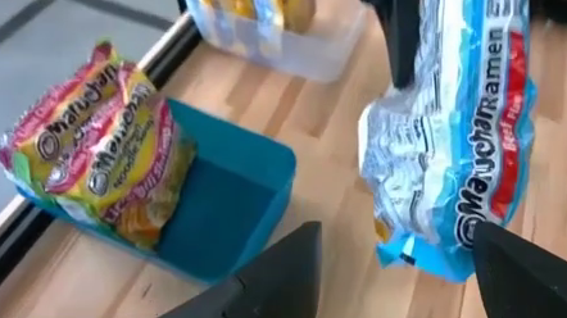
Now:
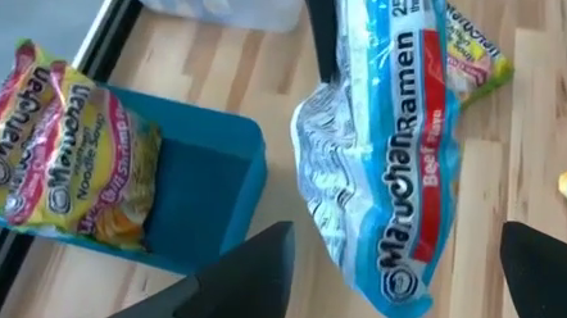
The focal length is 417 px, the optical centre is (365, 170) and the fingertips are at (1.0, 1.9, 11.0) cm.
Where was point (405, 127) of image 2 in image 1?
[487, 105]
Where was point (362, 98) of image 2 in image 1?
[451, 79]
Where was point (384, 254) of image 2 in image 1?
[463, 200]
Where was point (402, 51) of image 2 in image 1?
[492, 43]
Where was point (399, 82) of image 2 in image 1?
[487, 67]
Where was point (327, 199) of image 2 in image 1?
[407, 162]
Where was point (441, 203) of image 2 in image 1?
[518, 167]
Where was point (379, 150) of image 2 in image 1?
[466, 116]
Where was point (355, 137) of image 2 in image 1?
[440, 111]
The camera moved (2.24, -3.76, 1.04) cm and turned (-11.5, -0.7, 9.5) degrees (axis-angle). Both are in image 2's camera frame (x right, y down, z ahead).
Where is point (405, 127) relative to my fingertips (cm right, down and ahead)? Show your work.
Match in image 1: (487, 105)
Lens distortion: small
Corrected for the turn = (487, 105) rotated by (11.5, 0.7, -9.5) degrees = (480, -6)
Parallax in y = -6 - 127 = -133 px
Pixels from centre = -6 - 170 = -176 px
Depth = (focal length * move down - pixels from centre * move ahead) / parallax = (417 * (-3.76) - (-176) * 1.04) / (-133) = (-1567.92 - (-183.04)) / (-133) = -1384.88 / (-133) = 10.4 cm
Right of the camera = (x - centre x) * depth / focal length = (405 - 365) * 10.4 / 417 = 1.0 cm
Down from the camera = (y - centre y) * depth / focal length = (127 - 170) * 10.4 / 417 = -1.1 cm
From the fingertips = (right, down, depth) - fingertips = (1.0, -1.1, 10.4) - (1.0, 1.9, 11.0) = (0.0, -3.0, -0.6) cm
Would closing now pinch that exact spot? no
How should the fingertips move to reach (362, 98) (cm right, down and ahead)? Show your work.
Match in image 1: (451, 79)
Lens distortion: small
Corrected for the turn = (451, 79) rotated by (11.5, 0.7, -9.5) degrees = (438, -29)
Parallax in y = -29 - 98 = -127 px
Pixels from centre = -29 - 170 = -199 px
Depth = (focal length * move down - pixels from centre * move ahead) / parallax = (417 * (-3.76) - (-199) * 1.04) / (-127) = (-1567.92 - (-206.96)) / (-127) = -1360.96 / (-127) = 10.7 cm
Right of the camera = (x - centre x) * depth / focal length = (362 - 365) * 10.7 / 417 = -0.1 cm
Down from the camera = (y - centre y) * depth / focal length = (98 - 170) * 10.7 / 417 = -1.8 cm
From the fingertips = (right, down, depth) - fingertips = (-0.1, -1.8, 10.7) - (1.0, 1.9, 11.0) = (-1.1, -3.7, -0.3) cm
Would closing now pinch that exact spot? no
